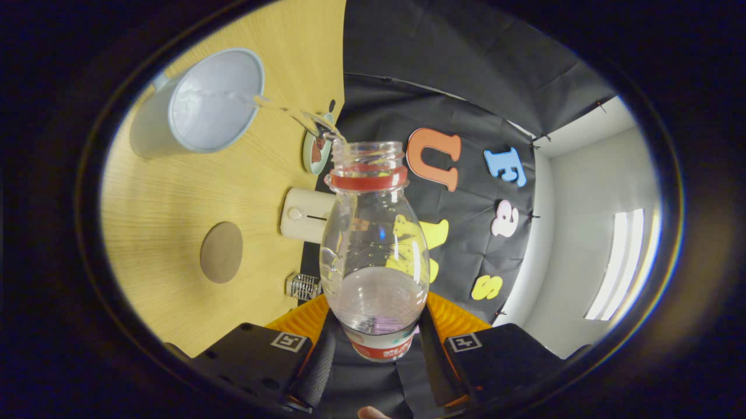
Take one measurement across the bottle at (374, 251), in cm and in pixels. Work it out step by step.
True size ≈ 5.4 cm
Edges: (320, 251), (427, 251)
Size in the image = 427 - 320 = 107 px
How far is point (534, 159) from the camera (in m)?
1.145
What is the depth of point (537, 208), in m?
1.153
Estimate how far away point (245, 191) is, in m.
0.271
